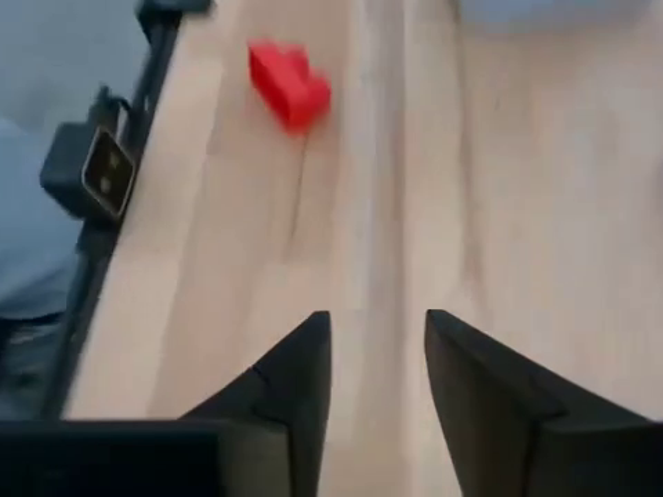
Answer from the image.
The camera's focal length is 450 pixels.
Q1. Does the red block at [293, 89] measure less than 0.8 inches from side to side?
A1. no

